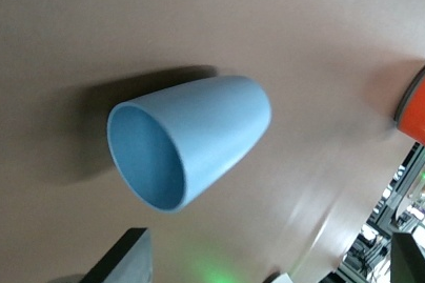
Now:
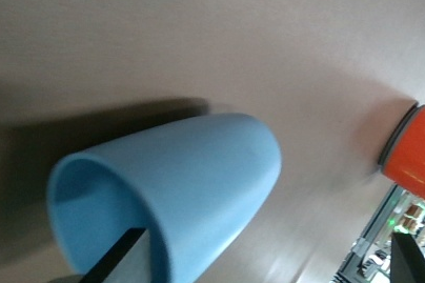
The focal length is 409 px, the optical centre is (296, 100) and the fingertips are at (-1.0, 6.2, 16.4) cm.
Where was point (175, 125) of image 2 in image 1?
[188, 85]
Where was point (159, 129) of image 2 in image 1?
[176, 88]
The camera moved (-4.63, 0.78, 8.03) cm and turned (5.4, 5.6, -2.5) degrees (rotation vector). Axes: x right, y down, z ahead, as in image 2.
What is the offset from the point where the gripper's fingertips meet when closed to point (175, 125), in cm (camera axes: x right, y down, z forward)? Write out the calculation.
In image 1: (188, 85)
Lens distortion: small
Without the rotation = (188, 85) rotated by (-5.4, -5.6, 2.5) degrees = (144, 118)
Disparity in x = 144 − 175 = -31 px
Pixels from centre = 144 − 296 = -152 px
Depth = (focal length × move right − pixels from centre × move ahead) / disparity = (409 × (-4.63) − (-152) × 8.03) / (-31) = (-1893.67 − (-1220.56)) / (-31) = -673.11 / (-31) = 21.7 cm
Right of the camera = (x − centre x) × depth / focal length = (175 − 296) × 21.7 / 409 = -6.4 cm
Down from the camera = (y − centre y) × depth / focal length = (125 − 100) × 21.7 / 409 = 1.3 cm
Offset = (right, down, depth) − fingertips = (-6.4, 1.3, 21.7) − (-1.0, 6.2, 16.4) = (-5.4, -4.9, 5.3) cm
If I closed now, would that point be between the fingertips? no
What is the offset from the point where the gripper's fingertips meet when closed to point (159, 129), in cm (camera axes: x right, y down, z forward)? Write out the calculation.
In image 1: (176, 88)
Lens distortion: small
Without the rotation = (176, 88) rotated by (-5.4, -5.6, 2.5) degrees = (131, 121)
Disparity in x = 131 − 159 = -28 px
Pixels from centre = 131 − 296 = -165 px
Depth = (focal length × move right − pixels from centre × move ahead) / disparity = (409 × (-4.63) − (-165) × 8.03) / (-28) = (-1893.67 − (-1324.95)) / (-28) = -568.72 / (-28) = 20.3 cm
Right of the camera = (x − centre x) × depth / focal length = (159 − 296) × 20.3 / 409 = -6.8 cm
Down from the camera = (y − centre y) × depth / focal length = (129 − 100) × 20.3 / 409 = 1.4 cm
Offset = (right, down, depth) − fingertips = (-6.8, 1.4, 20.3) − (-1.0, 6.2, 16.4) = (-5.8, -4.8, 3.9) cm
If I closed now, would that point be between the fingertips? no
